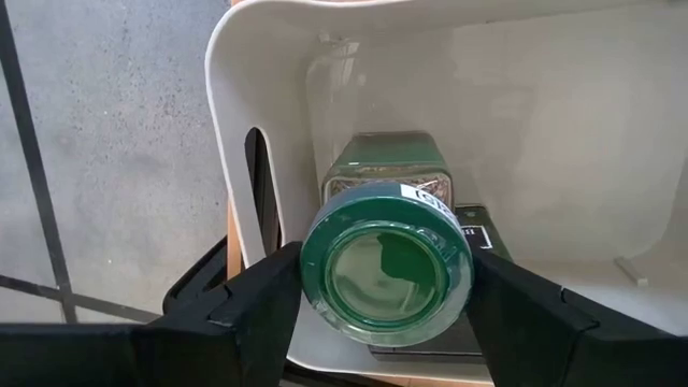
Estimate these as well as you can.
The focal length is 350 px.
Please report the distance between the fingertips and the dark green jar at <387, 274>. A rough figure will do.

Estimated at 2 cm.

